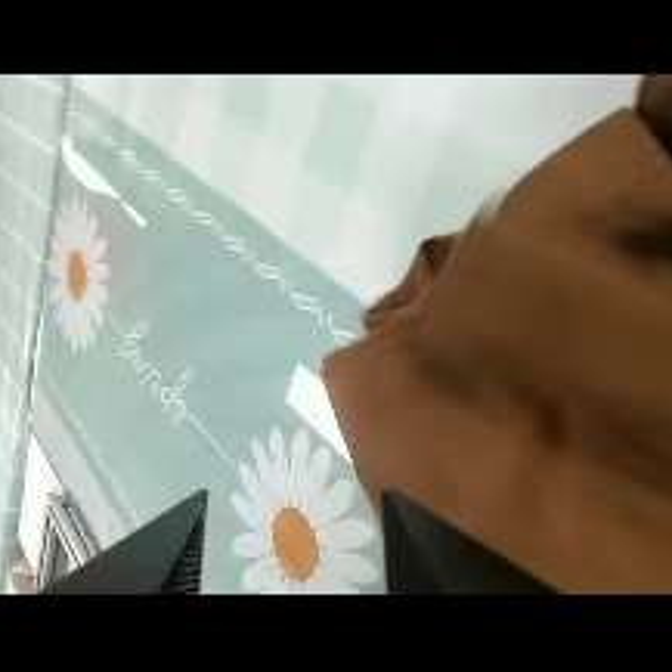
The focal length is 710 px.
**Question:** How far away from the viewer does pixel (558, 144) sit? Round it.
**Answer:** The depth is 0.25 metres.

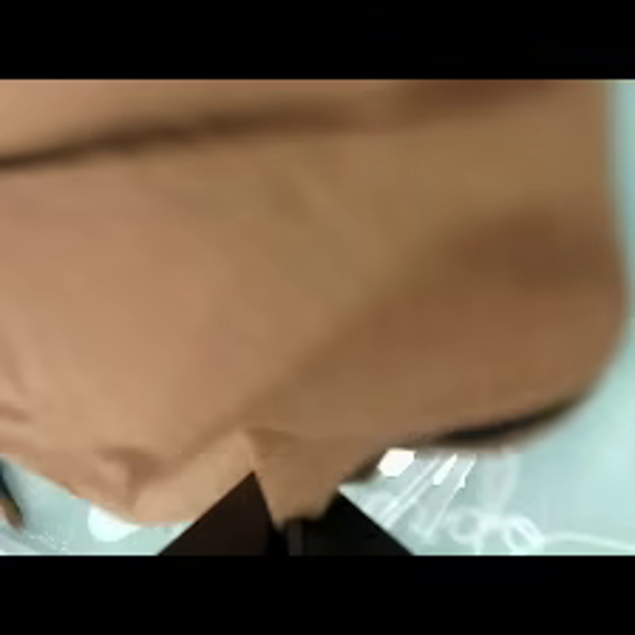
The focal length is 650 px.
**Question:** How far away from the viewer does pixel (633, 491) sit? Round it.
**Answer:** The depth is 0.17 metres.

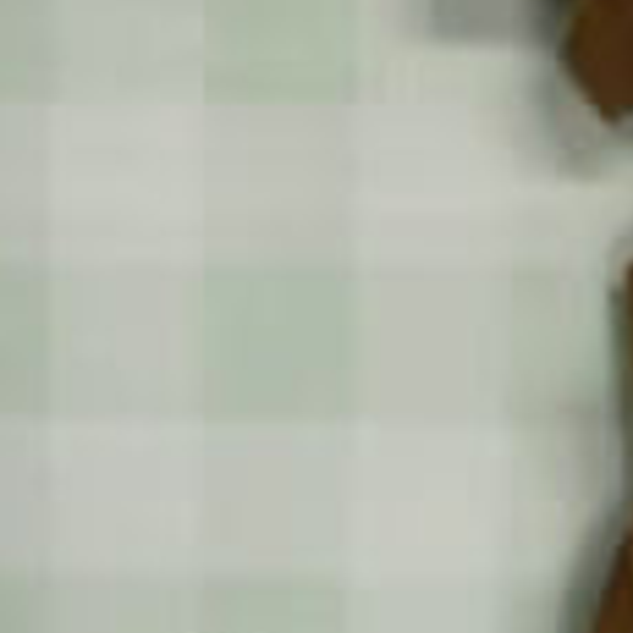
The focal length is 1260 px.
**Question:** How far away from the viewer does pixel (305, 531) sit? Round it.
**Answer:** The depth is 0.34 metres.

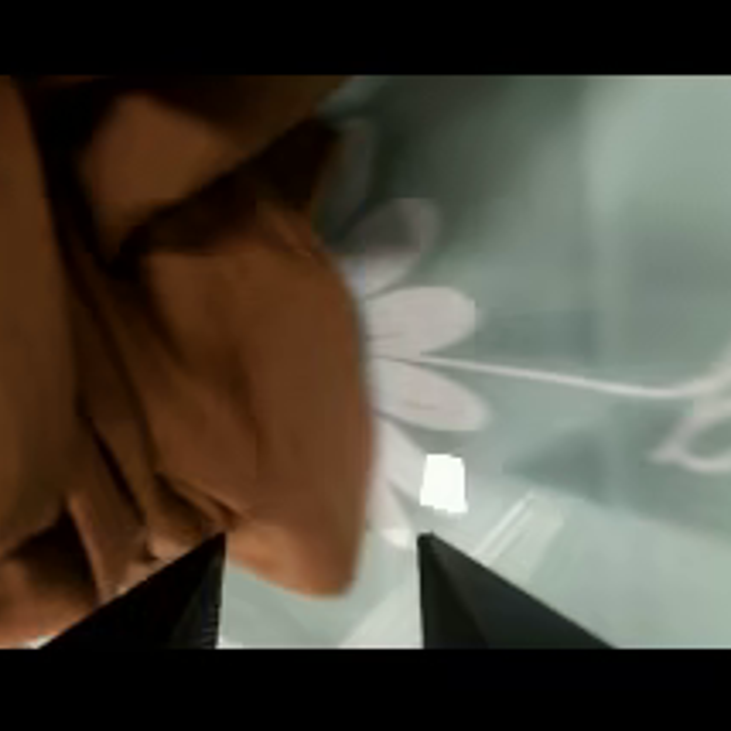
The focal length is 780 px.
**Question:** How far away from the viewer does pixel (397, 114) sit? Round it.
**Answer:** The depth is 0.16 metres.

